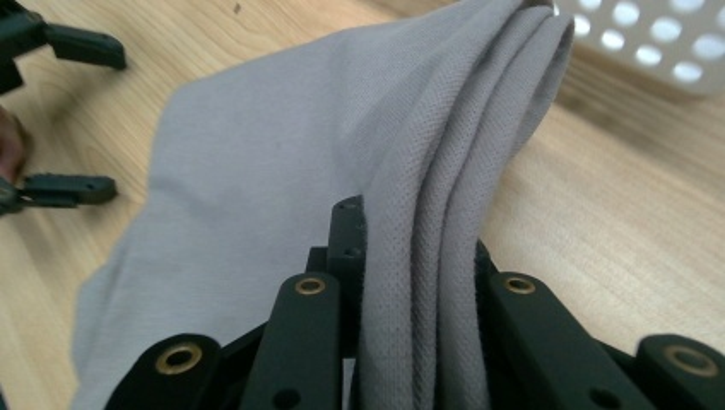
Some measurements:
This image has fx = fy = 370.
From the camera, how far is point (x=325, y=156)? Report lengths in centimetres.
17.9 cm
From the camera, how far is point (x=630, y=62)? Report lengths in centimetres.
15.0 cm
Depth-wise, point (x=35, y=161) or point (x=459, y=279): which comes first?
point (x=459, y=279)
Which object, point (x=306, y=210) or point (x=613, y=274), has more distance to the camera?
point (x=306, y=210)
